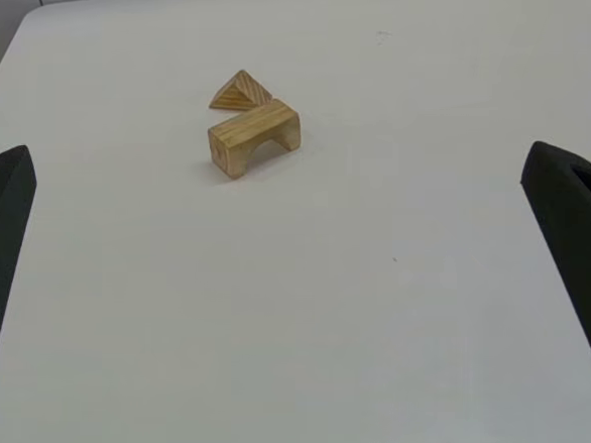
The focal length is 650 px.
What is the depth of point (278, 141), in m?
0.47
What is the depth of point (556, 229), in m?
0.12
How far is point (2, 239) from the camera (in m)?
0.11
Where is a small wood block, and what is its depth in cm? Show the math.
Location: (264, 124)
Endpoints: (212, 158), (299, 118)
Apparent size = √((299 − 212)² + (158 − 118)²) = 96 px
True size ≈ 6.7 cm
Distance = focal length × true size / apparent size = 650 × 6.7 / 96 = 45.4 cm
